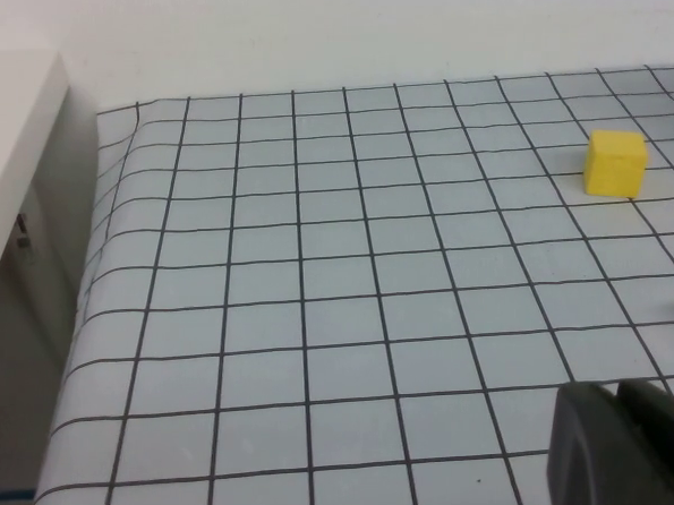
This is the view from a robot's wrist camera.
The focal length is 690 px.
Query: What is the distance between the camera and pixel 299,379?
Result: 16.3 inches
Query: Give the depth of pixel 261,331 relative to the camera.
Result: 17.6 inches
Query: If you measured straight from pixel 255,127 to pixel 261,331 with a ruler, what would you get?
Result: 10.9 inches
